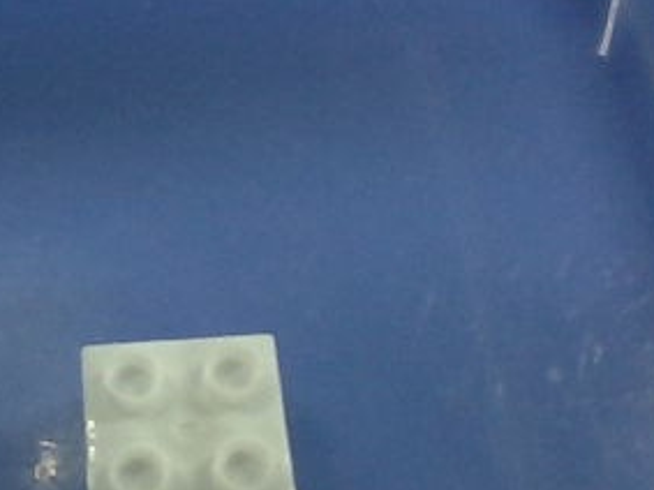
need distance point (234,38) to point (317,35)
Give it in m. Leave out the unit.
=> 0.018
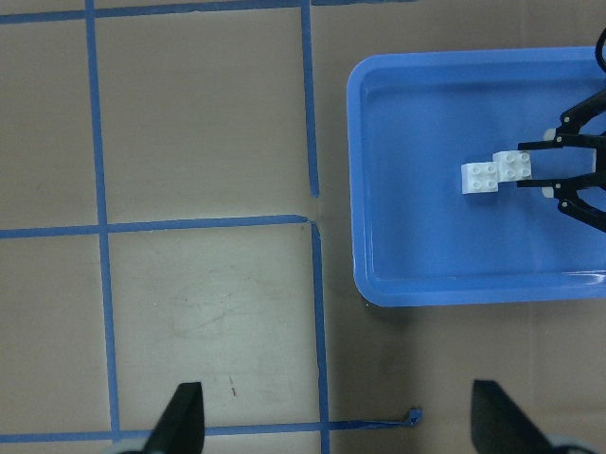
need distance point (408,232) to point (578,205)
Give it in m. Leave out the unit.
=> 0.165
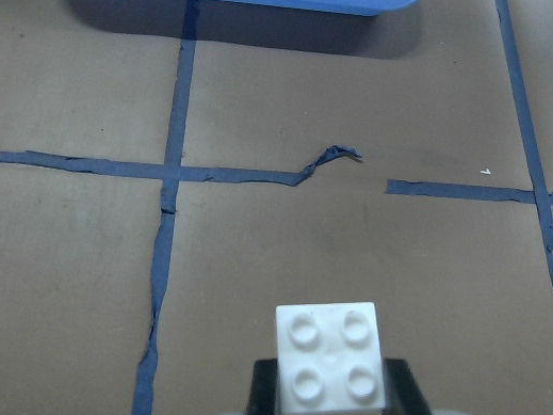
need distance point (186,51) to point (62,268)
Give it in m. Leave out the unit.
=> 0.166
